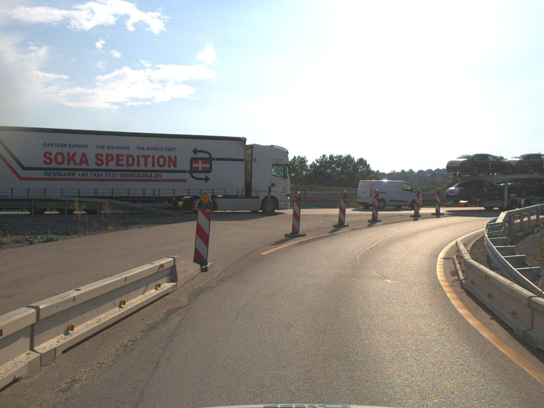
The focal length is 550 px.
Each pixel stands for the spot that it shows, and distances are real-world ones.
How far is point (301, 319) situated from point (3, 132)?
23.2 m

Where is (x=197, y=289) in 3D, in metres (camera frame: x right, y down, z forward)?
(-1.21, 1.33, 8.97)

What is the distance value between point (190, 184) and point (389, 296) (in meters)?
21.6

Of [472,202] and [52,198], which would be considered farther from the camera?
[472,202]

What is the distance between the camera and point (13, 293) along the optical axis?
7.98 m

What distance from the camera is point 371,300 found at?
8589 mm

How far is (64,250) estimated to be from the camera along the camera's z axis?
13307 millimetres

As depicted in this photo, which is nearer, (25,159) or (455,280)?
(455,280)

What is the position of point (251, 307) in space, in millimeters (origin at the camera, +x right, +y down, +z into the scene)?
(-281, 1370, 7636)

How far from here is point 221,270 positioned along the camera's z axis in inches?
435

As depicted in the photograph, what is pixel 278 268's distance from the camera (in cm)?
1174

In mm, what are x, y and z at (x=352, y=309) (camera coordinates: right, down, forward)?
(1147, 1430, 7796)

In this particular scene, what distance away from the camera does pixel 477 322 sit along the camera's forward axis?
7.59m

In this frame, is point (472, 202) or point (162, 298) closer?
point (162, 298)

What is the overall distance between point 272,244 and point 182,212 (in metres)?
15.5

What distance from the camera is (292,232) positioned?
19159 mm

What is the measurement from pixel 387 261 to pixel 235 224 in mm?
10429

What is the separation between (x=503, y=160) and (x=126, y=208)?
2862cm

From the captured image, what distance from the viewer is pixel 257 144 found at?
31128 mm

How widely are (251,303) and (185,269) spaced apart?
1776mm

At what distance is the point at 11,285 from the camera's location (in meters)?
8.62

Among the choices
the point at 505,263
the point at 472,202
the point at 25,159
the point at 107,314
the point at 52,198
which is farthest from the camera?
the point at 472,202

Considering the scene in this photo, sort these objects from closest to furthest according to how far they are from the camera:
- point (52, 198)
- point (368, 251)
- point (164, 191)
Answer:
point (368, 251) < point (52, 198) < point (164, 191)
